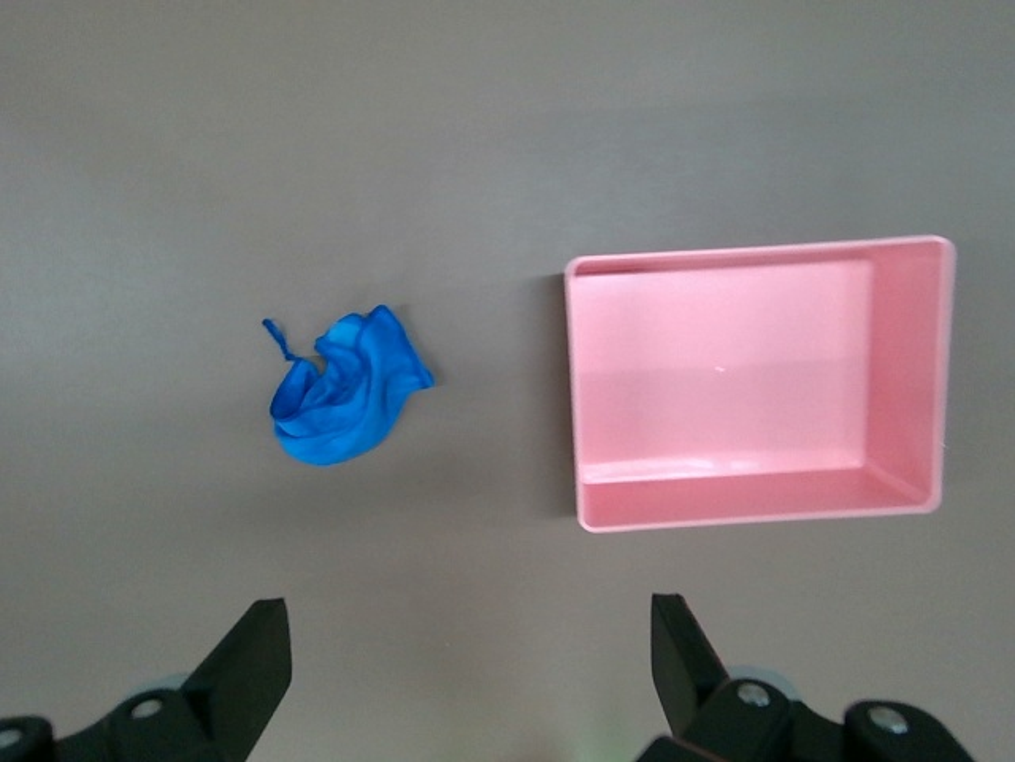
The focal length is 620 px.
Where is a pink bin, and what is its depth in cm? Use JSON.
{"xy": [755, 384], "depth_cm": 62.0}
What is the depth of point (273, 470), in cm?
64.1
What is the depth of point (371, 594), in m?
0.663
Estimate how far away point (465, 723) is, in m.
0.689
